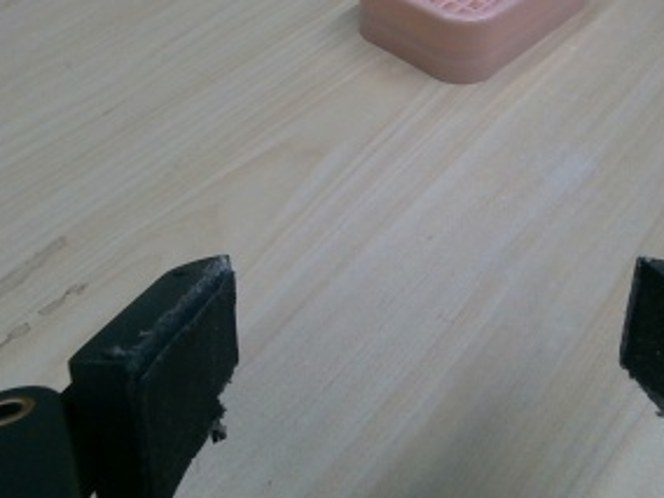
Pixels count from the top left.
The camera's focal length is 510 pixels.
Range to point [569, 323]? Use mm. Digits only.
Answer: 177
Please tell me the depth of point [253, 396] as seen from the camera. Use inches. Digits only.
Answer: 7.0
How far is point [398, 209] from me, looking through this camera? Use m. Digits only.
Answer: 0.215
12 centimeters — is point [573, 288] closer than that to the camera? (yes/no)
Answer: no
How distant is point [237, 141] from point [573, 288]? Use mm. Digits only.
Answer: 165
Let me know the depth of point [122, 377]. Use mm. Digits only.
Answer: 66
